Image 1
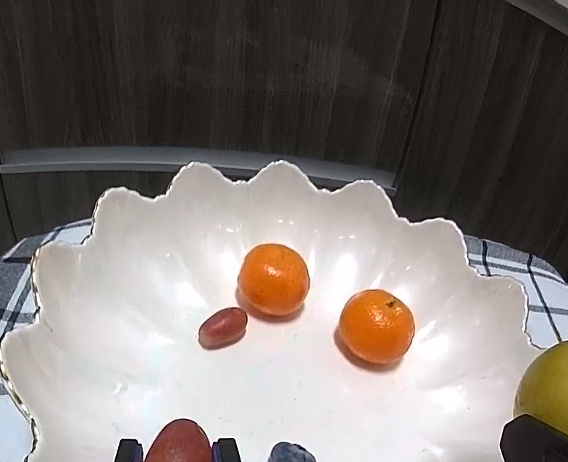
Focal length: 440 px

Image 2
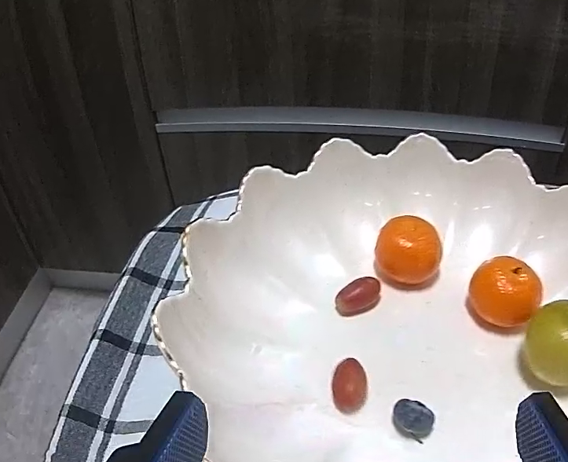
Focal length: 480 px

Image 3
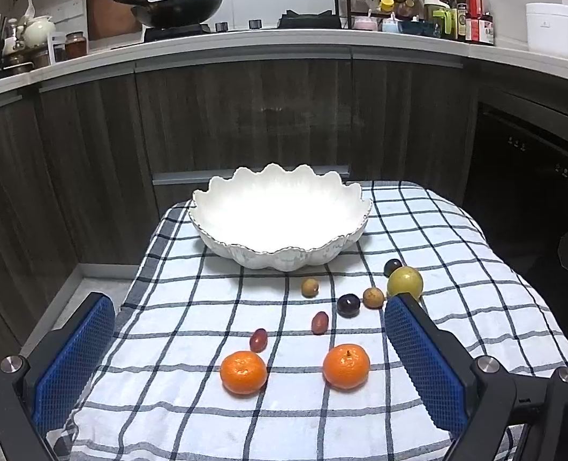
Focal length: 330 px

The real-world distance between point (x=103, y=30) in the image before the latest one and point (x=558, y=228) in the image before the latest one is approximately 61 centimetres.
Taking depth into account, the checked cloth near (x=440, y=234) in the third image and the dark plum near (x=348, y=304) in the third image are 25 centimetres apart.
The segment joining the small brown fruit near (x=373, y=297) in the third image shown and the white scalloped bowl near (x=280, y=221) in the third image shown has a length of 24 centimetres.
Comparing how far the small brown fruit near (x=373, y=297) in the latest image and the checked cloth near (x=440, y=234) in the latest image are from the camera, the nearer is the small brown fruit.
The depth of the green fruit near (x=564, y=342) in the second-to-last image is 21 centimetres.
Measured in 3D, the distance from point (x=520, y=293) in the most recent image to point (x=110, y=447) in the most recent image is 53 centimetres.
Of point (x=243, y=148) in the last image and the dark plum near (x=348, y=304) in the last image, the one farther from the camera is point (x=243, y=148) in the last image.
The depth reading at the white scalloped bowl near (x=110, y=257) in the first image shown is 23 centimetres.
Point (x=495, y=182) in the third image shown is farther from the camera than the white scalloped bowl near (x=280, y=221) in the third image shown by 21 centimetres.
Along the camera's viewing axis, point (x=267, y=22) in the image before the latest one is 57 centimetres out.
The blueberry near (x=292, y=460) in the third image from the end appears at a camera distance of 17 centimetres.
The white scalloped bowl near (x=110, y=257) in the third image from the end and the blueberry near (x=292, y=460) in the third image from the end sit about 15 centimetres from each other.
